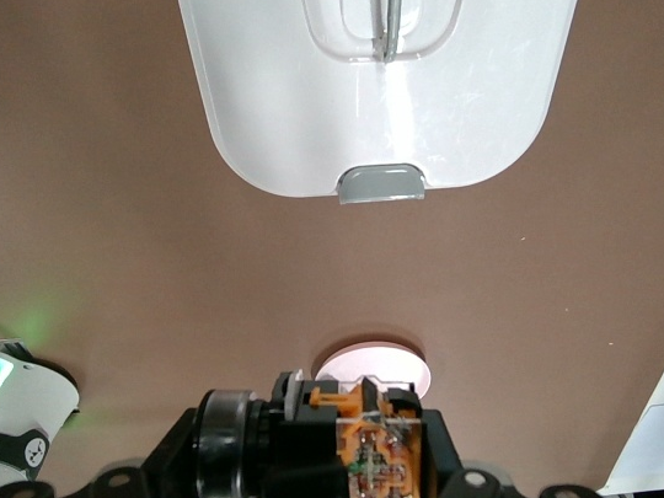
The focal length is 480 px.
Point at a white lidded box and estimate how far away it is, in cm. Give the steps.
Location: (315, 86)
Endpoints: (198, 84), (555, 84)
Size in the image = 555 - 198 = 357 px
Actual size: about 23.4 cm
Distance = focal length * actual size / size in the image = 480 * 23.4 / 357 = 31.5 cm
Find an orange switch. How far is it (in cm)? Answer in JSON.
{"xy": [368, 461], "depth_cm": 12.9}
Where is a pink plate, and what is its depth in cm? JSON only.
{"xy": [375, 365], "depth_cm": 71.5}
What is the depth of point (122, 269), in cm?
58.9
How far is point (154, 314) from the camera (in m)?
0.642
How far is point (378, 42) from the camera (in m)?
0.287
